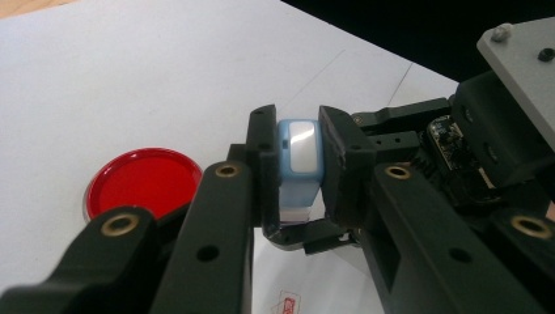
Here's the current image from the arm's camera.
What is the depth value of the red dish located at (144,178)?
Its depth is about 7.9 inches.
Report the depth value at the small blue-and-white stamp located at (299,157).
The small blue-and-white stamp located at (299,157) sits about 4.0 inches away.
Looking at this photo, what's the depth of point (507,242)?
Close to 2.3 inches.
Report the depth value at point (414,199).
Roughly 2.6 inches from the viewpoint.
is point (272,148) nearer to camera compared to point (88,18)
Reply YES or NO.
YES
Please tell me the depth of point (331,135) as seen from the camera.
That's 3.7 inches.
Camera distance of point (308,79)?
About 13.6 inches.
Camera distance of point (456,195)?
5.3 inches or so.
